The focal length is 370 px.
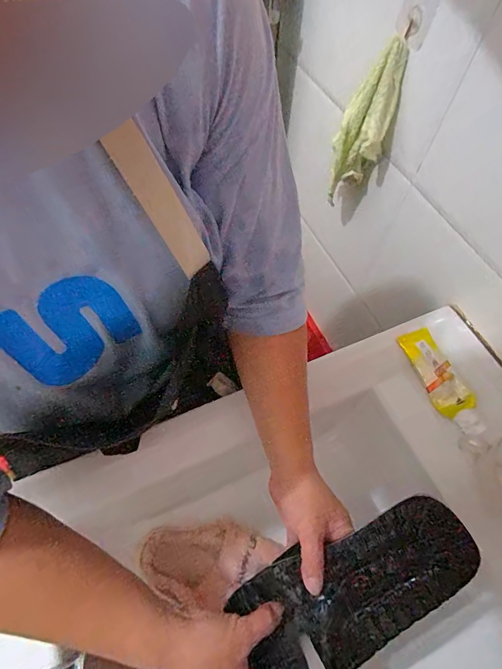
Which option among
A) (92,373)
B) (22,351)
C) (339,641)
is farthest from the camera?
(339,641)

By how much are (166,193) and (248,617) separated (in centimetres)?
37.7

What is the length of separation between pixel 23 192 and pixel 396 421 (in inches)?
19.34

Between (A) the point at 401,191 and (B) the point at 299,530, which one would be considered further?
(A) the point at 401,191

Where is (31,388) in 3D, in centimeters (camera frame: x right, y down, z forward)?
(-13.7, 3.4, 22.9)

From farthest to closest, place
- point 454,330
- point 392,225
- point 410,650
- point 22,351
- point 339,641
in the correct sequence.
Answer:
point 392,225, point 454,330, point 410,650, point 339,641, point 22,351

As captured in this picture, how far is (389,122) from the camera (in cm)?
54.3

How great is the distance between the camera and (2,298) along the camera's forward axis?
7.97 inches

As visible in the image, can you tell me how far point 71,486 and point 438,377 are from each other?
51.8 centimetres

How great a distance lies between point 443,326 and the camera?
582mm

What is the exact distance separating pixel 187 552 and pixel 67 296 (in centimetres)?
41.9

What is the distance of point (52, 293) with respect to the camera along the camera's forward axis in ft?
0.717

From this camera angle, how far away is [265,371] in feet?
1.194

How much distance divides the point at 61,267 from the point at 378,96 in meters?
0.517

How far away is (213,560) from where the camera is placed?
495mm

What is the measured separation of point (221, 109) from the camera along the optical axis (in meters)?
0.216

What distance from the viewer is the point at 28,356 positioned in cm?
22.0

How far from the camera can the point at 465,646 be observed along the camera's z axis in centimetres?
39.1

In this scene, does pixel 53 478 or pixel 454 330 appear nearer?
pixel 53 478

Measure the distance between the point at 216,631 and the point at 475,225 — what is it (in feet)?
1.825

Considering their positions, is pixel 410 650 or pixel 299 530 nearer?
pixel 299 530

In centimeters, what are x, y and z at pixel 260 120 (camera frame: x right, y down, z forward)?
(0.6, -14.2, 24.2)

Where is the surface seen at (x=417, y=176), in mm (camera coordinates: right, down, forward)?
(249, -236, 549)
